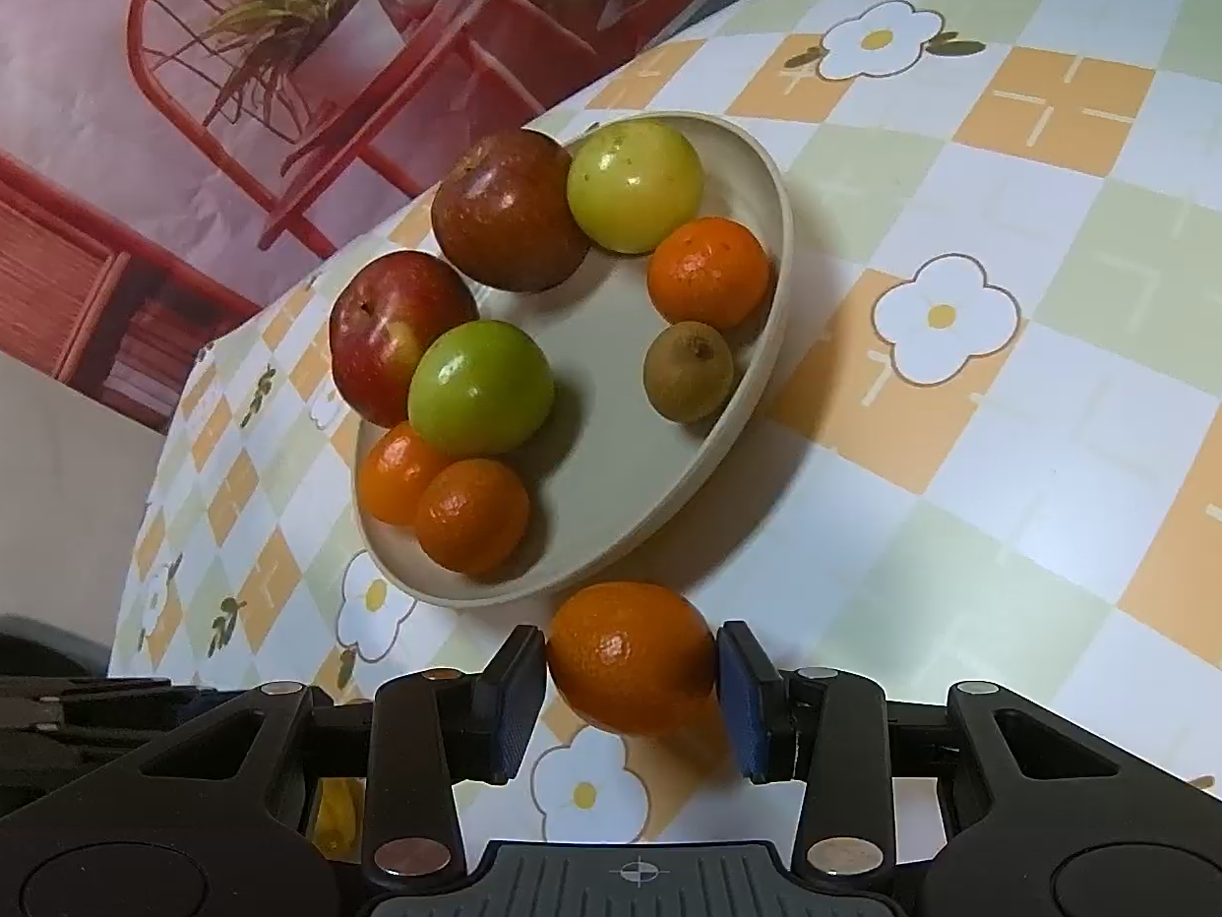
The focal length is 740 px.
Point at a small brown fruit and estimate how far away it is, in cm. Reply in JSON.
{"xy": [689, 370], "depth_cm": 19.9}
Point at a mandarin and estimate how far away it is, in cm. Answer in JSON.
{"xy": [475, 508], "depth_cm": 22.3}
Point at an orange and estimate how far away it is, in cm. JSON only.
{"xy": [634, 663], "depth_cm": 13.1}
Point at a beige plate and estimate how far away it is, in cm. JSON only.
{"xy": [606, 467], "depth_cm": 23.3}
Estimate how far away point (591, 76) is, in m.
0.912
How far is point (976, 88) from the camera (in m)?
0.206
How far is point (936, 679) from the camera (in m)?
0.150
